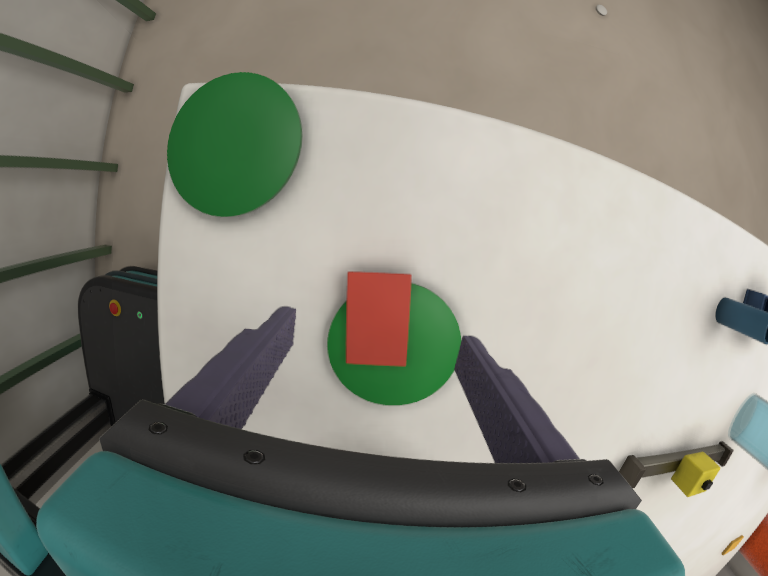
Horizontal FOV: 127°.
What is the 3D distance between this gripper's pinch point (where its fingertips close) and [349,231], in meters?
0.098

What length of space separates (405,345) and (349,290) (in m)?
0.061

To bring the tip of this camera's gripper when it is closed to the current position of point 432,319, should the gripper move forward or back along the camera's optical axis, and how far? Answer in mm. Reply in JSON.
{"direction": "forward", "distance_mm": 61}

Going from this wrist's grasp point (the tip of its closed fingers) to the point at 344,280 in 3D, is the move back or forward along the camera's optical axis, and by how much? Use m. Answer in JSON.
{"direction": "forward", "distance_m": 0.067}

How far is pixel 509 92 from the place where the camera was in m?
0.898

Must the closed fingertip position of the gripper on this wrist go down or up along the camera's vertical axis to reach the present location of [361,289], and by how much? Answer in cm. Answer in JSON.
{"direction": "up", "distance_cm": 3.1}

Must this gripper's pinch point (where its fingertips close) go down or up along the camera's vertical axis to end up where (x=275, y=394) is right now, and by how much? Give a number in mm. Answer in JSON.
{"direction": "down", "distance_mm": 66}

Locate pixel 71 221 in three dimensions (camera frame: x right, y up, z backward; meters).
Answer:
(-1.083, 0.230, -0.838)

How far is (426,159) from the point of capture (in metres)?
0.252

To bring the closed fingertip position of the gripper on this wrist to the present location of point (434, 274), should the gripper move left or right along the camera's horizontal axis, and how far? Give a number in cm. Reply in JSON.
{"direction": "right", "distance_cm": 4.4}

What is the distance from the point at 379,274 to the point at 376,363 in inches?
2.80

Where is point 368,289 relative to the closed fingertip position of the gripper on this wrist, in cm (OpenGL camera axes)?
(-0.8, 3.1, -5.3)

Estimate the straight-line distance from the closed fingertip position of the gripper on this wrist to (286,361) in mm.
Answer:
120

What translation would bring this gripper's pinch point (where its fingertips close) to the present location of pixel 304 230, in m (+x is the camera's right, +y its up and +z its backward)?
(-0.058, 0.077, -0.058)

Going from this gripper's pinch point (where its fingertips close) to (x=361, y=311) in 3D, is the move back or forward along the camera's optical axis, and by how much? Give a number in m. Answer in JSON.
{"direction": "forward", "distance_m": 0.056}

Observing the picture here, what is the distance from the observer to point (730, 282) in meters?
0.275

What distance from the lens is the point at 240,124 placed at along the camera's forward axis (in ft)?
0.745

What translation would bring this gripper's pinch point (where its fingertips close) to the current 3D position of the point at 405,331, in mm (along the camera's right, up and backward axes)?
(20, -2, -59)

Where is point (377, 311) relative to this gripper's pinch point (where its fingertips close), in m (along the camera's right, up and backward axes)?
(-0.001, 0.014, -0.056)

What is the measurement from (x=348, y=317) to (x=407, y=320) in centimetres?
4.5
